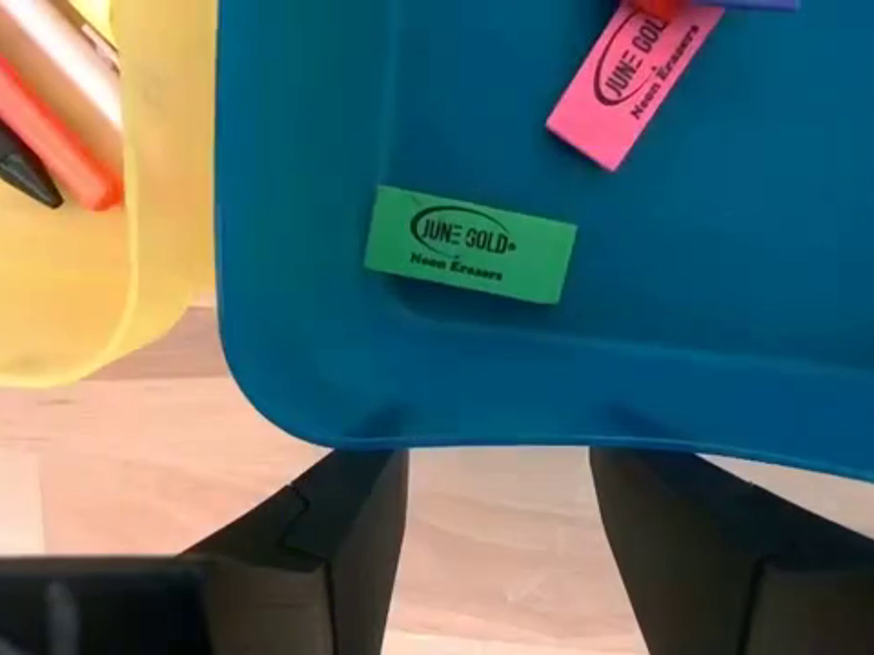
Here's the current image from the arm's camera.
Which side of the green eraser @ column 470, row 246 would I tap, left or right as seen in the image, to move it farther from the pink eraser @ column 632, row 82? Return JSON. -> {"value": "right"}
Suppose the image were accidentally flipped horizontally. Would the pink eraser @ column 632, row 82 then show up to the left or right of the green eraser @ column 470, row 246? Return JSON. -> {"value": "left"}
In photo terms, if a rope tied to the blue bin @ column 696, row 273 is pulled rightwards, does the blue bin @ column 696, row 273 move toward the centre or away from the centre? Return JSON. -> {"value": "away from the centre"}
